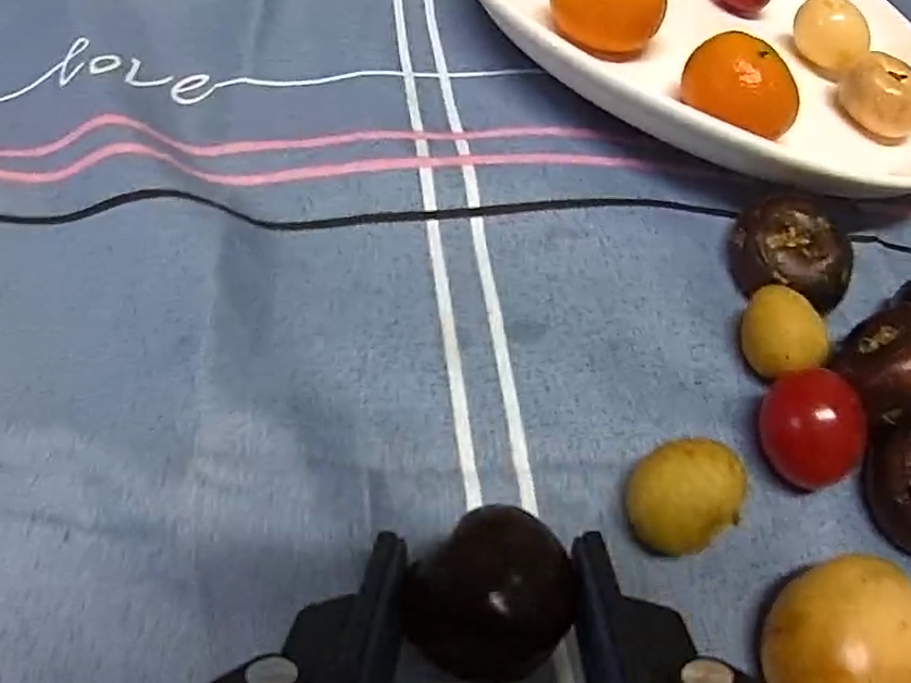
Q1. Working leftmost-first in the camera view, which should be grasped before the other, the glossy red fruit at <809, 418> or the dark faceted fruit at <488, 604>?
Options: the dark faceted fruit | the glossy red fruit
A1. the dark faceted fruit

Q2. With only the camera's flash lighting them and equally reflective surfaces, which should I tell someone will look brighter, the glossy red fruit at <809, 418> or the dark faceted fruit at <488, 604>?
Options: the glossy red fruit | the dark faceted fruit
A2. the dark faceted fruit

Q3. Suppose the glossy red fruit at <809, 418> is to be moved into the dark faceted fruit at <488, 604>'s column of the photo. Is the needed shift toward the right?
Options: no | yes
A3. no

